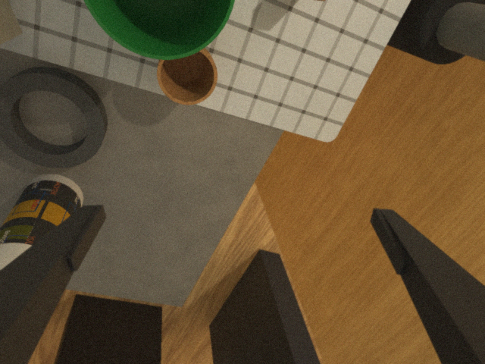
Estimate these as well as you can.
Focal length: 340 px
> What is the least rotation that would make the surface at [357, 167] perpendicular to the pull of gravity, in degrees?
~90°
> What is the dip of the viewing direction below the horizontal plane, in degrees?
~55°
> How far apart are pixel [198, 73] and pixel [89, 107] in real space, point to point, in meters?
~0.13 meters
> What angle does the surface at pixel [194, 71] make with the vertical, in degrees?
~90°
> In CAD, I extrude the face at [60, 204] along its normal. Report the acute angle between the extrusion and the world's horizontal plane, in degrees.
~0°
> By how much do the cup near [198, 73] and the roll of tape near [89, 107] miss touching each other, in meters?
~0.08 meters
